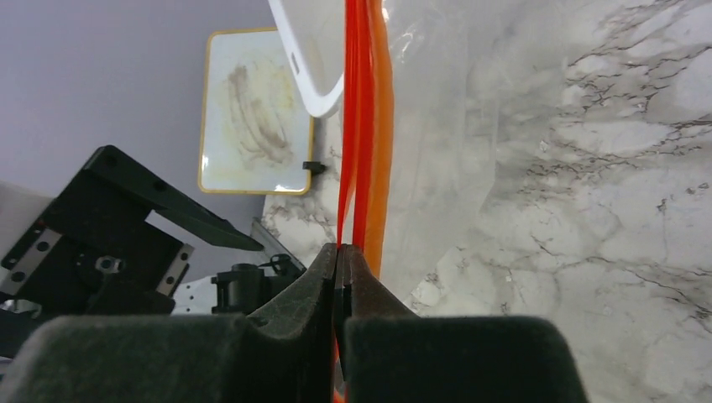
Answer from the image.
The surface at <198, 214> is how far from the surface at <144, 140>? Report lengths in inches. Leave out the unit.
23.1
Work out how far the surface at <144, 140> is from the camera's viewpoint. Report lengths in inches. Leave out the unit.
28.0
quick q: the surface at <37, 174> farther from cam than the surface at <334, 94>?
yes
